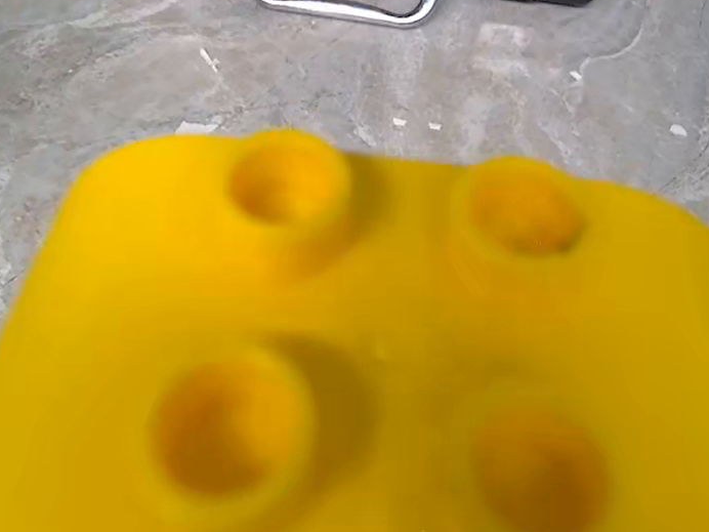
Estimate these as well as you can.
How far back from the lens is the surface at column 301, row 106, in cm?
Around 35.0 cm.
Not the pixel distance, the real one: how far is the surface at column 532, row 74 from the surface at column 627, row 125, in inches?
Straight line: 2.2 in.
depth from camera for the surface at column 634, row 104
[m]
Roughly 0.365 m.
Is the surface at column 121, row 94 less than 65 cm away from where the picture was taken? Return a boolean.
True
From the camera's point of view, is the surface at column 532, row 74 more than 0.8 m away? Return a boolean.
False
